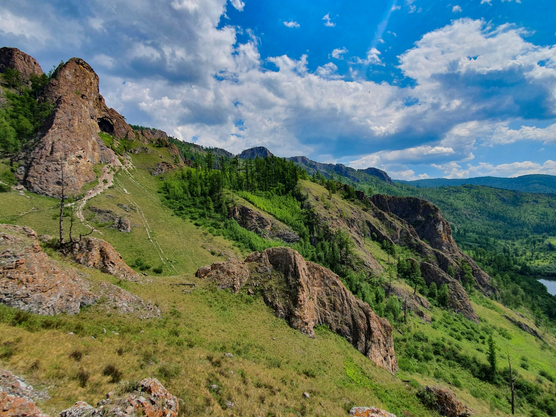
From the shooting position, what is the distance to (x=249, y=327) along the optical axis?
24.8m

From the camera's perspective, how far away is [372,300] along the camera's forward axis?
54.2 m

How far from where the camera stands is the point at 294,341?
25.4 m

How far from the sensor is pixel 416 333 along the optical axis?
49.6 metres

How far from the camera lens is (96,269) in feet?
79.6

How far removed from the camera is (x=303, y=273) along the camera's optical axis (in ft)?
108

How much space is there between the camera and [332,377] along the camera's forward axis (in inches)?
872

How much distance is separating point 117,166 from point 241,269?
198 ft

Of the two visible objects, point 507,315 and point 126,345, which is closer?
point 126,345

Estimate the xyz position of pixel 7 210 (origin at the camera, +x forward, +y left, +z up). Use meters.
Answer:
(38.47, 42.31, -0.33)

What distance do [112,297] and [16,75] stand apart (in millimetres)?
103291

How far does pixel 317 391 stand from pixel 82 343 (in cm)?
1572

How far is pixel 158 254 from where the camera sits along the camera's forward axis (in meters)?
44.9

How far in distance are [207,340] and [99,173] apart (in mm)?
60172

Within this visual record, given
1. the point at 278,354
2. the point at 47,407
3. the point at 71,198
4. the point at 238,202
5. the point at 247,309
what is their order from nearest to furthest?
1. the point at 47,407
2. the point at 278,354
3. the point at 247,309
4. the point at 71,198
5. the point at 238,202

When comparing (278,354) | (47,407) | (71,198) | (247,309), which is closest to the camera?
(47,407)

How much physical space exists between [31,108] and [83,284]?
80603 millimetres

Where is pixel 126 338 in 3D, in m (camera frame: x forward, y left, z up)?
(15.91, 9.72, -8.39)

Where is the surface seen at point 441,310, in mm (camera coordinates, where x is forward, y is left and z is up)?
(65722, -44759, -27952)

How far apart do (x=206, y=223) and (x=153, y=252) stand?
2115 centimetres

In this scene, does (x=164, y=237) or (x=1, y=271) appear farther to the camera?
(x=164, y=237)

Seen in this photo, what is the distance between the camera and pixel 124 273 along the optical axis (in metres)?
26.0
